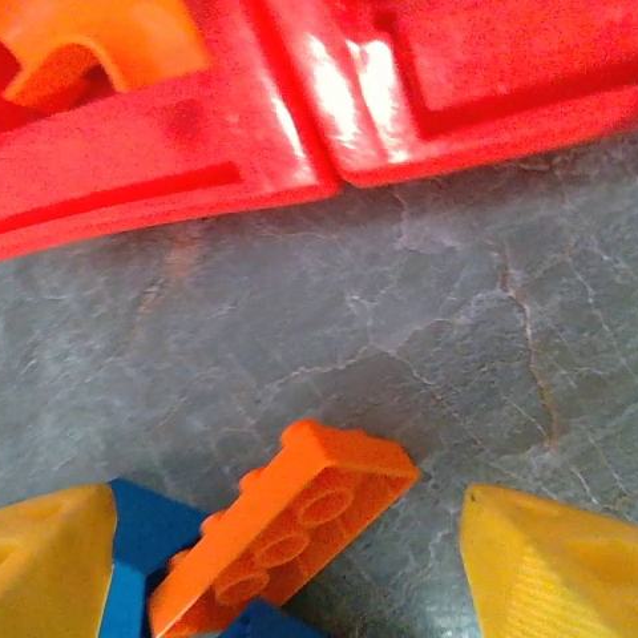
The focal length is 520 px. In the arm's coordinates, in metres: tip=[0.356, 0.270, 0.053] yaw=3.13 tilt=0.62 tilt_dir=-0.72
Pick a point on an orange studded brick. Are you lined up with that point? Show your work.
Orange studded brick: pixel (289, 521)
Where the gripper would land, going straight down: (302, 499)
Error right in the picture ~ -0.008 m
Error up in the picture ~ -0.010 m
Picture right, in the arm's axes = (cos(yaw), sin(yaw)) = (cos(3.13), sin(3.13)) = (-1.000, 0.012)
Picture up, in the arm's axes = (-sin(yaw), cos(yaw)) = (-0.012, -1.000)
Move = error right * picture right + error up * picture up = -0.008 * (-1.000, 0.012) + (-0.010) * (-0.012, -1.000) = (0.008, 0.010) m
Target = tip + move = (0.356, 0.270) + (0.008, 0.010) = (0.364, 0.280) m
Length of the move = sqrt(0.008**2 + 0.010**2) = 0.013 m
Lined up (within 0.02 m)? 0.013 < 0.02, so yes
